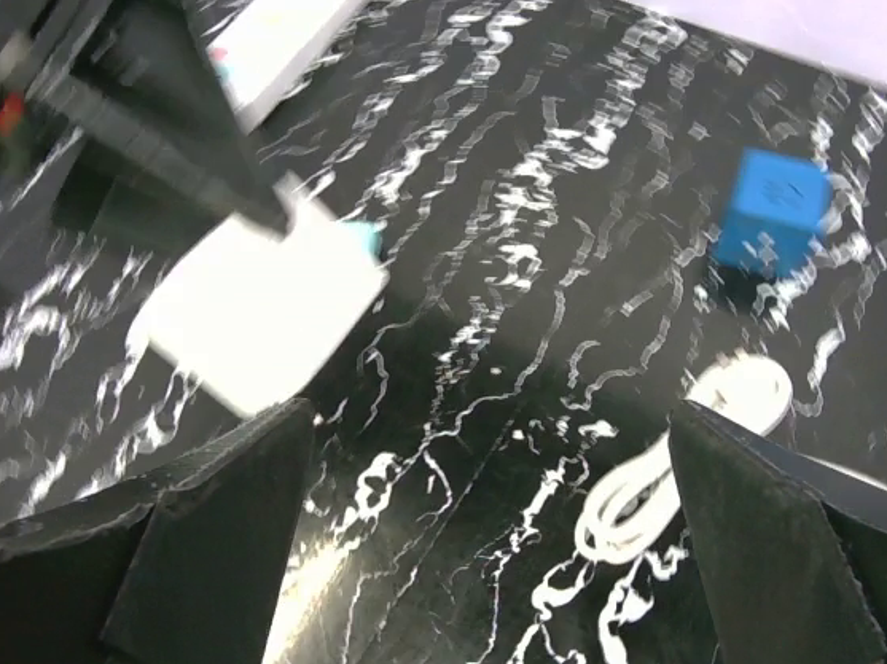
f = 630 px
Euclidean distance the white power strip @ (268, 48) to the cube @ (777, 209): 46 centimetres.
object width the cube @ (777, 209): 6 centimetres.
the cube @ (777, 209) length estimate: 8 centimetres.
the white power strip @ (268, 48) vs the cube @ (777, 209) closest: The cube.
